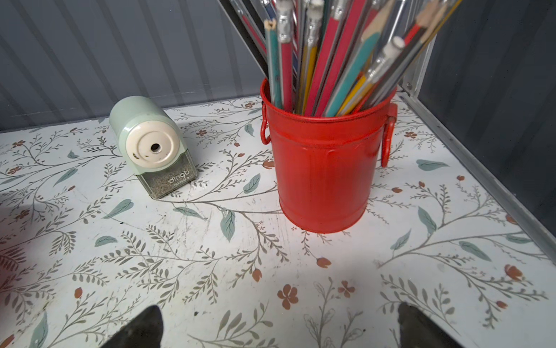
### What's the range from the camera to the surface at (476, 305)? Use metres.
~0.167 metres

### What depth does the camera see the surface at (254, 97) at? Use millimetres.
~416 millimetres

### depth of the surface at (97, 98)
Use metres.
~0.444 metres

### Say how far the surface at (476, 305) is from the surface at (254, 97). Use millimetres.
~374 millimetres

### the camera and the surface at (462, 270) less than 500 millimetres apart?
yes

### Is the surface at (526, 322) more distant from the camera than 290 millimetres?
no

